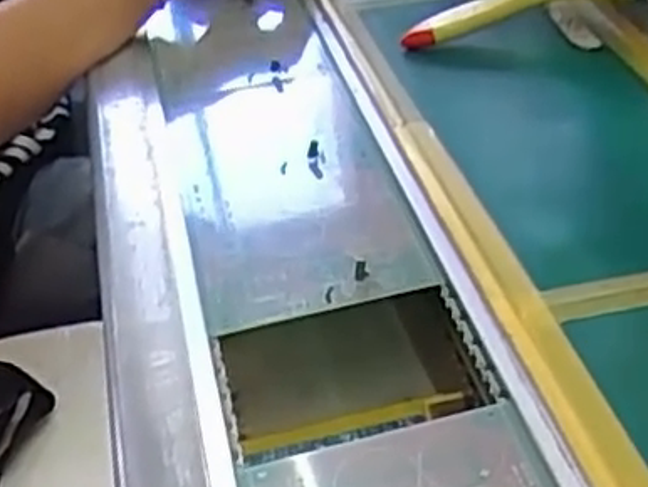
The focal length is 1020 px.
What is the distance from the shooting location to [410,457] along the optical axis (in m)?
0.43

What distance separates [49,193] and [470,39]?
17.96 inches

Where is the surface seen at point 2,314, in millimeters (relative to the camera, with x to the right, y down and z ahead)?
(-295, 67, 972)

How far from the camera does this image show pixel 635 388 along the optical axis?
0.44m

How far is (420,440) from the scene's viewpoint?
0.43 meters

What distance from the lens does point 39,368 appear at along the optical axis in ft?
2.63

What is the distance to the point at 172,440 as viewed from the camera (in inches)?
17.10

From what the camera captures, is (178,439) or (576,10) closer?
(178,439)

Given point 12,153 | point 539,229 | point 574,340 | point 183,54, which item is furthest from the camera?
point 12,153

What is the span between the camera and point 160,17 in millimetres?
865

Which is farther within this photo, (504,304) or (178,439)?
(504,304)

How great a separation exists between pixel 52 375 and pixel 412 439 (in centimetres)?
43.9

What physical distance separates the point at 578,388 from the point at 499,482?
54 mm

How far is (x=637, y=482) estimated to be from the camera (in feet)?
1.23

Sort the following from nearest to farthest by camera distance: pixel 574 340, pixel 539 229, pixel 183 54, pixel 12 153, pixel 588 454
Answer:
pixel 588 454 < pixel 574 340 < pixel 539 229 < pixel 183 54 < pixel 12 153

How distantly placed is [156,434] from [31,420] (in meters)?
0.36

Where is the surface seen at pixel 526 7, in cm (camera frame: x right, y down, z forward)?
(13.9, -16.1, 69.8)

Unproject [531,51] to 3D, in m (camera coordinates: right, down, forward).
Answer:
(0.143, -0.132, 0.700)

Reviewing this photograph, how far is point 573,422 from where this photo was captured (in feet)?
1.37

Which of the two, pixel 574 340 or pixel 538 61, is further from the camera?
pixel 538 61

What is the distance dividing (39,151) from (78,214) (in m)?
0.09

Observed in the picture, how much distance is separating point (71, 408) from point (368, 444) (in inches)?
15.56

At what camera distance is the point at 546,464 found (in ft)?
1.35
